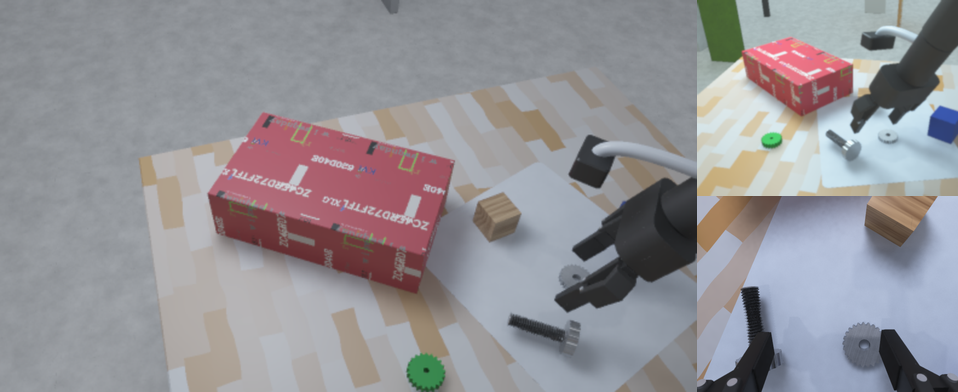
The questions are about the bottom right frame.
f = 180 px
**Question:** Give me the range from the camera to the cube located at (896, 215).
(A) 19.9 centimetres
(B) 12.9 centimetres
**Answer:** B

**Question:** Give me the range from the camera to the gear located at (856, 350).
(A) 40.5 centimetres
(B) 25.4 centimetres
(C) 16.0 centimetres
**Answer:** C

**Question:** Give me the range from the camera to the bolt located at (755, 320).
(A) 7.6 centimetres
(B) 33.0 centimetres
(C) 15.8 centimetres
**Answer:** C

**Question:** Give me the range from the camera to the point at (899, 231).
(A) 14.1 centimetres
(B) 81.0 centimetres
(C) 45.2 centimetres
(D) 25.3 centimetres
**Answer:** A

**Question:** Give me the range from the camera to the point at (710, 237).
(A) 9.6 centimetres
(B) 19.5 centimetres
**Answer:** B

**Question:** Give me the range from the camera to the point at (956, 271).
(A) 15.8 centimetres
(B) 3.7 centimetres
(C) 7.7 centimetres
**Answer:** A

